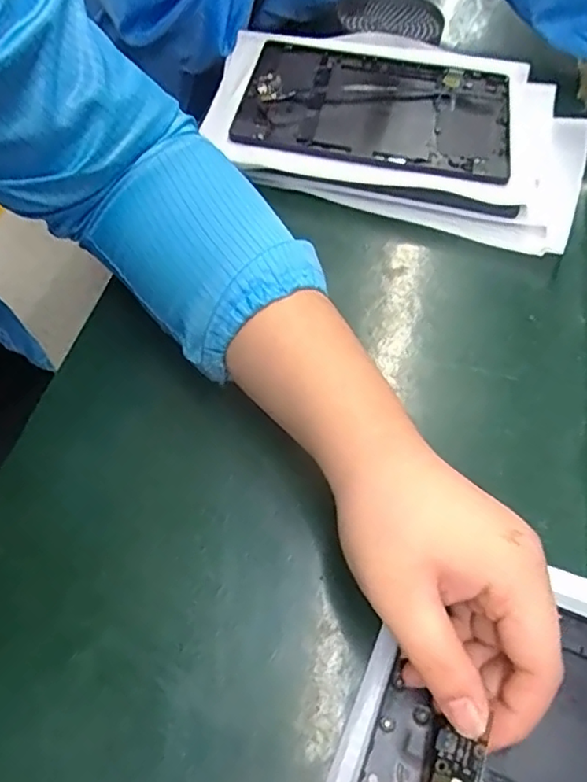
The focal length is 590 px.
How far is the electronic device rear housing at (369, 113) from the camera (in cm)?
53.9
